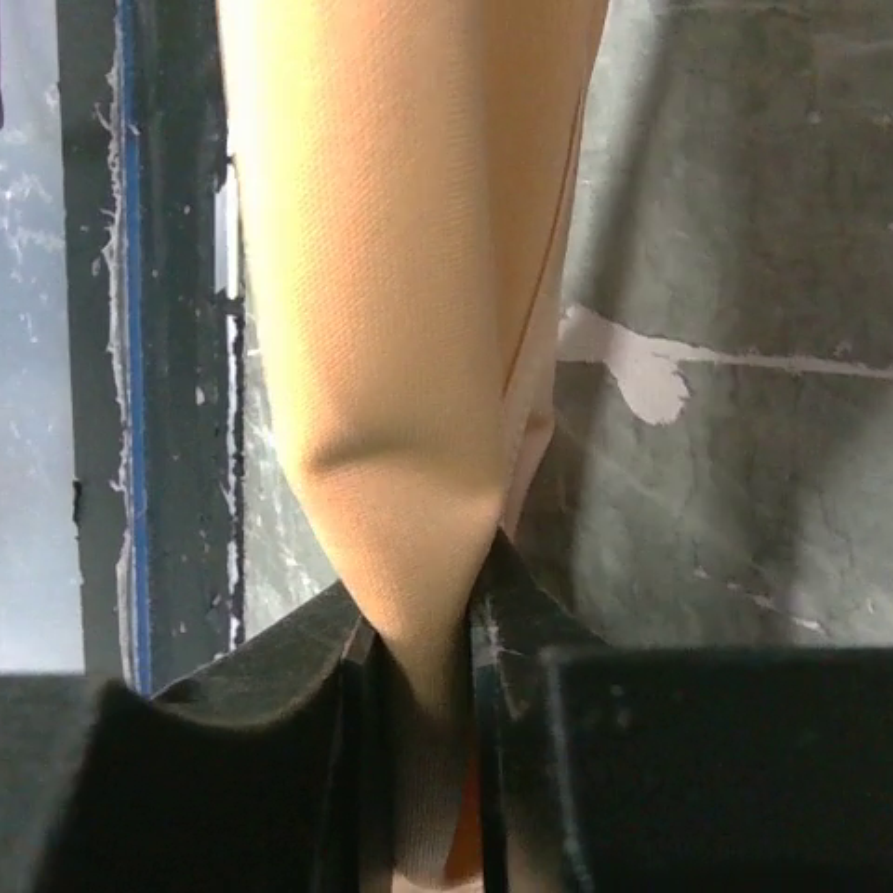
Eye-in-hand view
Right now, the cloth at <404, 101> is 91 mm from the gripper tips.
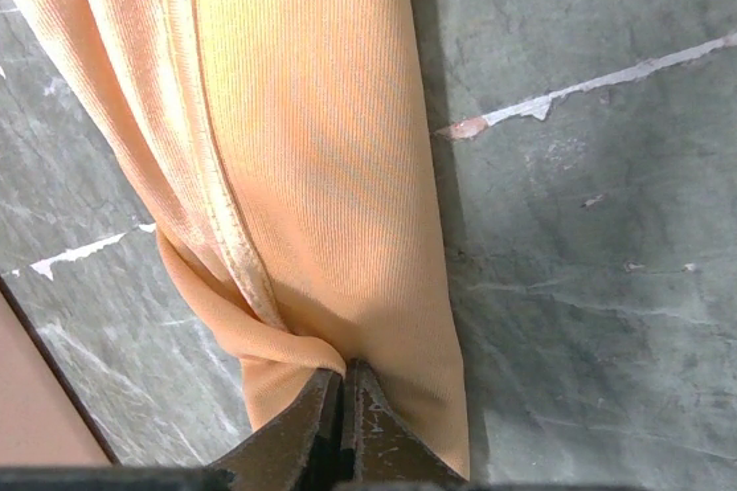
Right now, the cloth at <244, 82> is 74 mm from the gripper tips.
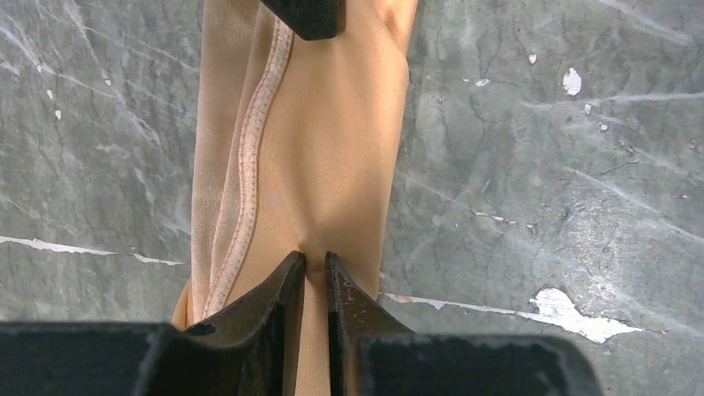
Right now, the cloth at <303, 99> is 62 mm from the gripper tips.
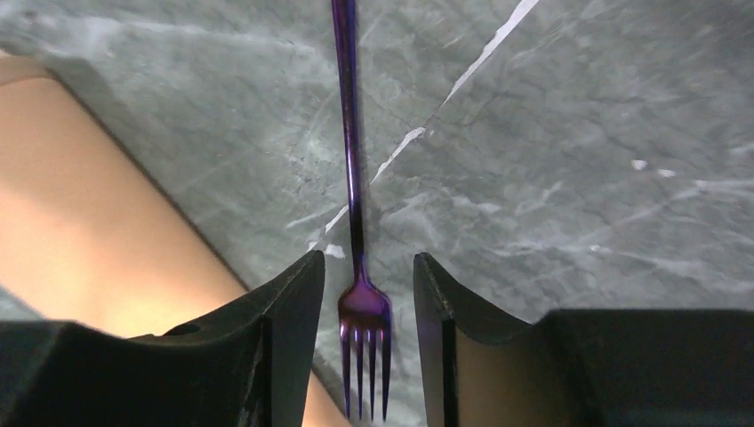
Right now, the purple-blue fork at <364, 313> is 35 mm from the gripper tips.
